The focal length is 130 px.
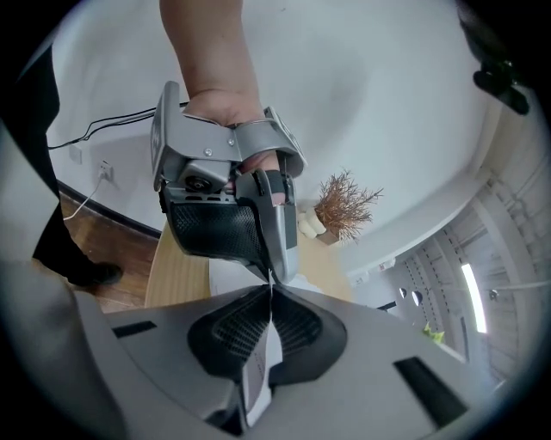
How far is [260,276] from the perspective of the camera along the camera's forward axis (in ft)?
0.445

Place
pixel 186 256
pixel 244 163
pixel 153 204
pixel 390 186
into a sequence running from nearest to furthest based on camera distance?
pixel 244 163, pixel 186 256, pixel 153 204, pixel 390 186

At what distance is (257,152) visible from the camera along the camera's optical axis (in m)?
0.098

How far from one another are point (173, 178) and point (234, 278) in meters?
0.142

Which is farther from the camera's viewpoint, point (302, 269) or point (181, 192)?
point (302, 269)

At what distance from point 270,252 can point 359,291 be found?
5.632m

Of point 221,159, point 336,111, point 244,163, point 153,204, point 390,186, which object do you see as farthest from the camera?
point 390,186

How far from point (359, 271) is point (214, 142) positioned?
5.450 ft

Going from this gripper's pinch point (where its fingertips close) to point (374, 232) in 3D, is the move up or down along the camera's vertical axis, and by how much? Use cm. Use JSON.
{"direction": "down", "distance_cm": 5.3}

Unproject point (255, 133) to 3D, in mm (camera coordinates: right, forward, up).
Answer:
(-15, 98, 76)

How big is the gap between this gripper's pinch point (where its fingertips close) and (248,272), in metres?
0.097

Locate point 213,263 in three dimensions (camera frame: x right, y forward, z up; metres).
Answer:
(-0.078, 0.159, -0.055)

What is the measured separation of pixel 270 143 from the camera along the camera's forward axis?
101mm

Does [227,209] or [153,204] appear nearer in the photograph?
[227,209]

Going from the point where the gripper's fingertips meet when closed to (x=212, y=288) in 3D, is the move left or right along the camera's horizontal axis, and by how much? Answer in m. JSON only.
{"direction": "left", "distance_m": 0.065}

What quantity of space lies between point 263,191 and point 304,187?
0.488 metres

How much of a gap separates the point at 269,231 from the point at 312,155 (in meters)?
0.436

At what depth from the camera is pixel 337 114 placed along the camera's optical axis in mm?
319

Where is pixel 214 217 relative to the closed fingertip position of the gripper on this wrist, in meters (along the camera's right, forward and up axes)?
(-0.050, 0.013, 0.057)

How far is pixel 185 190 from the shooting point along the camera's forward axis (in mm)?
108

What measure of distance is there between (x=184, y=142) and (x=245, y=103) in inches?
3.15

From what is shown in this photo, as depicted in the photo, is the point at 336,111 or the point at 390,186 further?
the point at 390,186

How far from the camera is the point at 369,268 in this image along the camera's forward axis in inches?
51.60

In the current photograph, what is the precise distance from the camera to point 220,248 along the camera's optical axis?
121mm

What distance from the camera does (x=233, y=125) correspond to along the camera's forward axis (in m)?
0.098

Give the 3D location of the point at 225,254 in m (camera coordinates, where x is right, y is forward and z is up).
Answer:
(-0.048, 0.123, -0.033)

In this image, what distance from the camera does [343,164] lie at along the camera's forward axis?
48.2 cm
